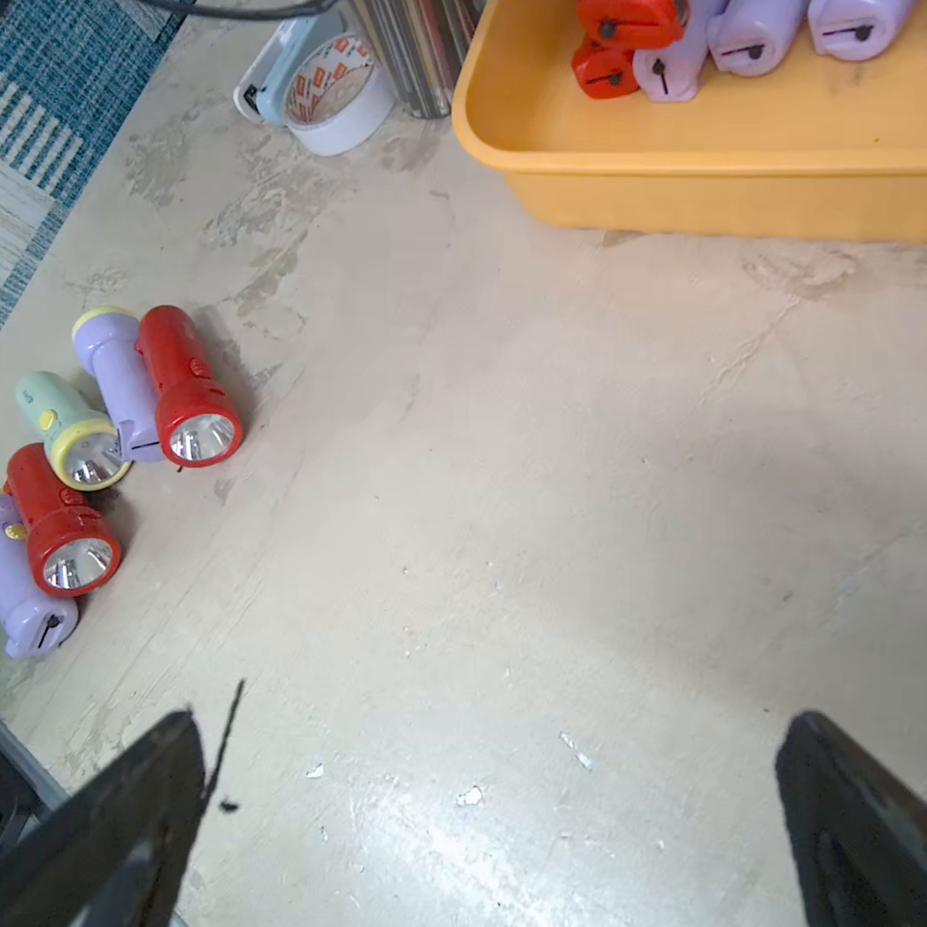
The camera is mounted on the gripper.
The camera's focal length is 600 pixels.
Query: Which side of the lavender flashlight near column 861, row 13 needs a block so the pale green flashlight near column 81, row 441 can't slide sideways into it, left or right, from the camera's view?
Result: Left
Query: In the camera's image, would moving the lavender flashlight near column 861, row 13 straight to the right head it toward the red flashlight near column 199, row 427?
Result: No
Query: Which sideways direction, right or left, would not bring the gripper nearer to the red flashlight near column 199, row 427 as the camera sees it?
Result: Right
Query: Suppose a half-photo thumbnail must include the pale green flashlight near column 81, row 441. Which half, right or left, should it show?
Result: Left
